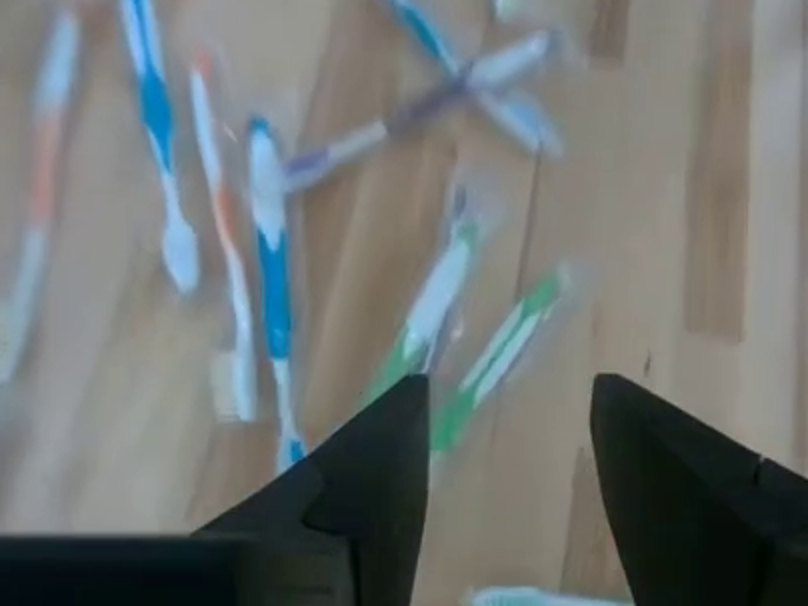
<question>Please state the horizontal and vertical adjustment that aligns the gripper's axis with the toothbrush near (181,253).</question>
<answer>left 5.3 inches / down 1.2 inches</answer>
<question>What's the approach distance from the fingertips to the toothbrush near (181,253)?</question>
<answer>roughly 6.9 inches</answer>
